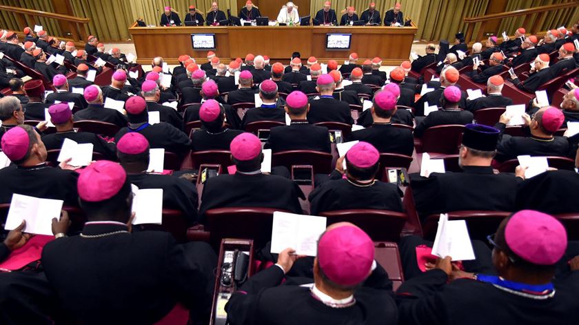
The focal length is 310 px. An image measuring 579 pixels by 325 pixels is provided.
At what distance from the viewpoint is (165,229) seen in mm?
2438

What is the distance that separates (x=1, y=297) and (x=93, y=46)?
993cm

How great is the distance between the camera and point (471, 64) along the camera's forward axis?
26.3 ft

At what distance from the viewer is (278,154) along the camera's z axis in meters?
3.11

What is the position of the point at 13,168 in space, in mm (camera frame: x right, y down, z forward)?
(-2227, 44, 2539)

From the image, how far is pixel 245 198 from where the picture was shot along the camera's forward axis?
242cm

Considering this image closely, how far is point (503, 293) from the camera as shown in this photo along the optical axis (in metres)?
1.40

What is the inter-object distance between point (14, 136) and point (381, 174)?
3.27 metres

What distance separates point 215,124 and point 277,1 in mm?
10489

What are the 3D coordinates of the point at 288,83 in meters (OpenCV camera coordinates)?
(-0.02, -1.52, 6.07)

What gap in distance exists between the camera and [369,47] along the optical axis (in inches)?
389

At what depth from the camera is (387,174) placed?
2.97 meters

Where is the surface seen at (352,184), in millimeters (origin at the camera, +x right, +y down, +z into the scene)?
(485, 170, 2422)

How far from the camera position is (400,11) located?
11.1 meters

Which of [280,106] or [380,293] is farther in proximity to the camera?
[280,106]

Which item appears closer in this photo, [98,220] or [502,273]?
[502,273]

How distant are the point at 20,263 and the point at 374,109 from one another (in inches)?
133

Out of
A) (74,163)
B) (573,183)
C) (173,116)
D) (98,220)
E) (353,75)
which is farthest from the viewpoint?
(353,75)

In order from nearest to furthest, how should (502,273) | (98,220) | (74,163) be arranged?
(502,273)
(98,220)
(74,163)

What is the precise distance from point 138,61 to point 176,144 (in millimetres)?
8102

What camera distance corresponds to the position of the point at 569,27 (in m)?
11.4

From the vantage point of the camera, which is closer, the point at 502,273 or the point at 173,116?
the point at 502,273

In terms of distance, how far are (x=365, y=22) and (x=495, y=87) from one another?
6621 mm
